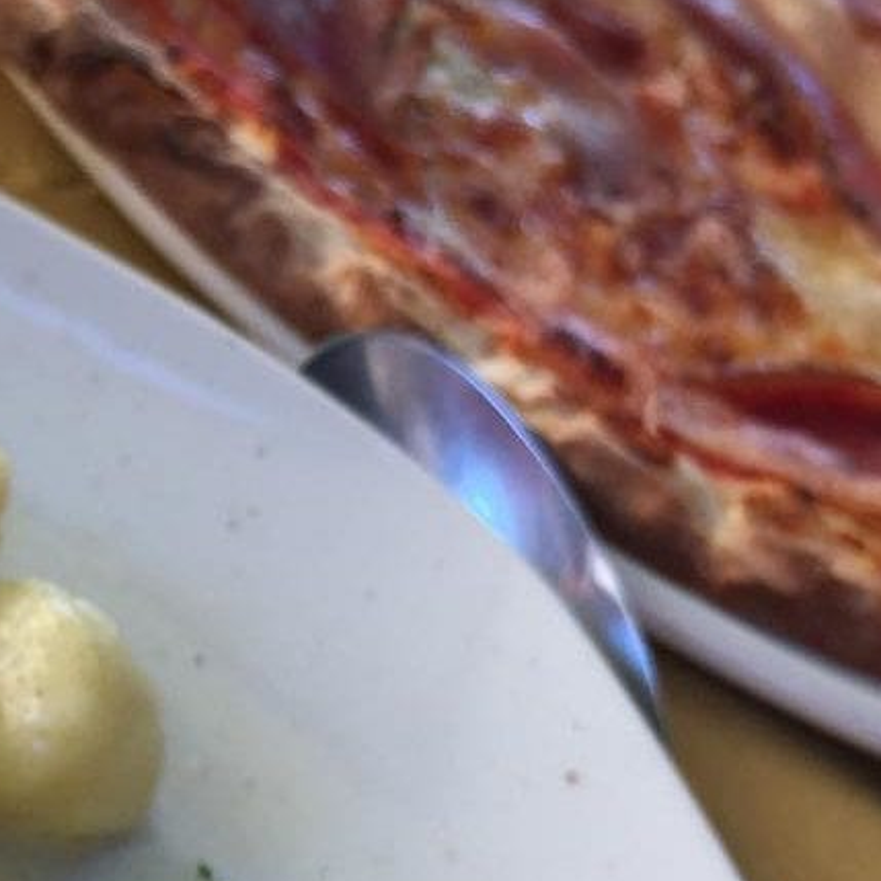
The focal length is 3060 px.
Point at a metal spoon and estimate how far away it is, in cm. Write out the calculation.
Pixel: (491, 477)
Edge pixels: (358, 335), (664, 734)
Size in the image = √((664 - 358)² + (734 - 335)²) = 503 px
True size ≈ 4.7 cm
Distance from the camera = focal length · true size / size in the image = 3060 · 4.7 / 503 = 28.6 cm
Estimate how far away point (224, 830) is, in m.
0.25
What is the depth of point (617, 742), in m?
0.25
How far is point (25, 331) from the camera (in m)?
0.27
